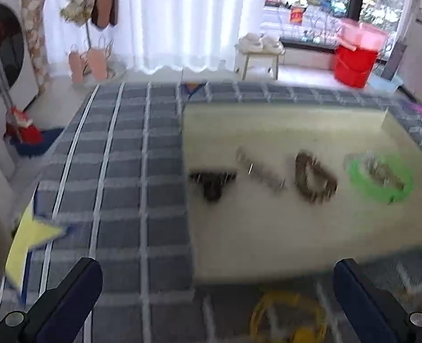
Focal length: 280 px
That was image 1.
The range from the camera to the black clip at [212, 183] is 9.5 inches.
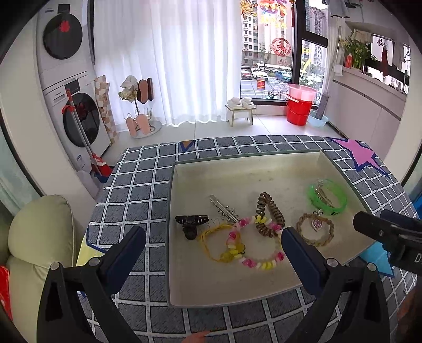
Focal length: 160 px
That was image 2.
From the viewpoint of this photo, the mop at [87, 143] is 33.9 inches away.
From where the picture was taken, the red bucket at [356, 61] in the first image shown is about 63.8 inches away.
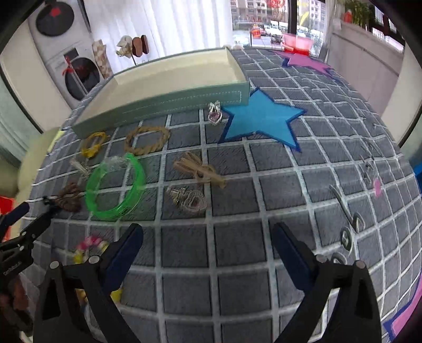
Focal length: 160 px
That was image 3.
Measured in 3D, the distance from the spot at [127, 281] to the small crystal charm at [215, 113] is 7.8 inches.
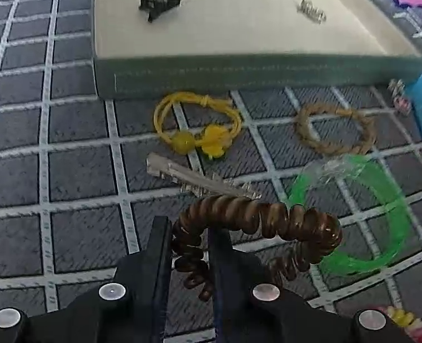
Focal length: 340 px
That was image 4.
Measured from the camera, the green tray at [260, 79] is 9.2 inches away.
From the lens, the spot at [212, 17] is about 11.2 inches away.
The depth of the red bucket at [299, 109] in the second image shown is 60.0 inches.
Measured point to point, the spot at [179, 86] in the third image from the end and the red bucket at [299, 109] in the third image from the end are 52.7 inches apart.
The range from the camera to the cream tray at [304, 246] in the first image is 8.3 inches.
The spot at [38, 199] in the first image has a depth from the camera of 9.4 inches.
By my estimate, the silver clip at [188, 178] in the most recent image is 7.2 inches from the camera.
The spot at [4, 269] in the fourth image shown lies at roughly 5.6 inches from the camera.
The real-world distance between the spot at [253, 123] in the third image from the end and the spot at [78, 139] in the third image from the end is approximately 68.4 inches.
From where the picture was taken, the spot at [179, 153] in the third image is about 6.5 inches away.
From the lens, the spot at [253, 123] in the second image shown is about 66.5 inches away.
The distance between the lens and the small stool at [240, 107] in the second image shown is 59.1 inches.
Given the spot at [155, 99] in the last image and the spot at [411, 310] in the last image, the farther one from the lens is the spot at [155, 99] in the last image.
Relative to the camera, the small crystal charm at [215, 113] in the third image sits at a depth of 7.2 inches.
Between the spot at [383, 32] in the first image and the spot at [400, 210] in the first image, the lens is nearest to the spot at [400, 210] in the first image.
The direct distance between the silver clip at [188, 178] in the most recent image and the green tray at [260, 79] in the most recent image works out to 3.8 inches.
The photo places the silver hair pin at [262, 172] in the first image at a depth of 10.7 inches.
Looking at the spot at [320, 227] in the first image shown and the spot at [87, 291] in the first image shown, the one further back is the spot at [320, 227] in the first image shown.
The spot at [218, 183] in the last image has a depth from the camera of 7.4 inches.
